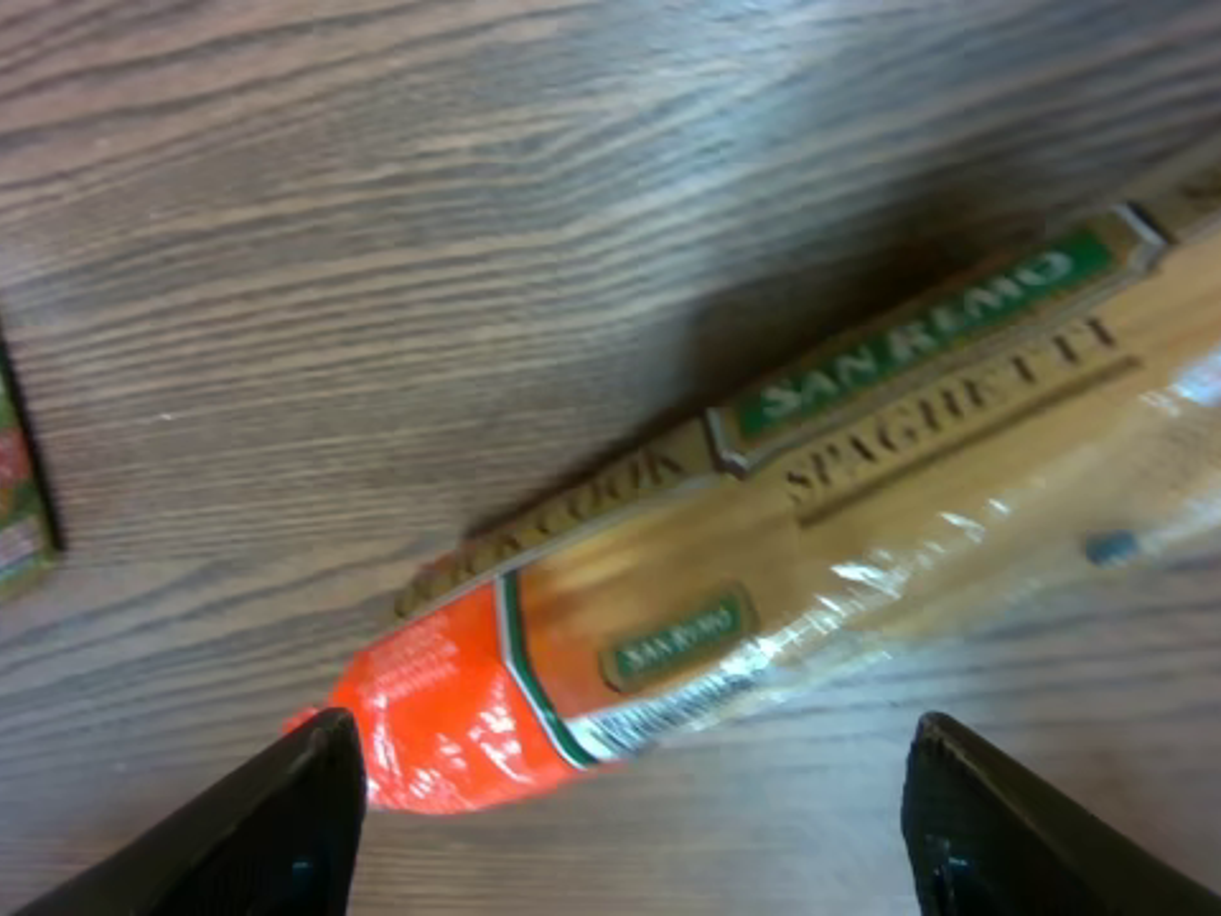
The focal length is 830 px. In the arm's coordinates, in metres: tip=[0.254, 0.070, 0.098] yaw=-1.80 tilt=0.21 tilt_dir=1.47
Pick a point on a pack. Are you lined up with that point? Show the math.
Pack: at (896, 510)
Spot straight below the gripper: (703, 498)
Error right in the image ≈ 0.032 m
Error up in the image ≈ 0.007 m
Image right, in the arm's axes = (cos(yaw), sin(yaw)) = (cos(-1.80), sin(-1.80)) = (-0.227, -0.974)
Image up, in the arm's axes = (-sin(yaw), cos(yaw)) = (0.974, -0.227)
Move = error right · image right + error up · image up = 0.032 · (-0.227, -0.974) + 0.007 · (0.974, -0.227) = (0.000, -0.033) m
New position = tip + move = (0.254, 0.070) + (0.000, -0.033) = (0.254, 0.037) m
Distance to move = √(0.000² + (-0.033)²) = 0.033 m
Lined up (within 0.02 m)? 0.033 ≥ 0.02, so no
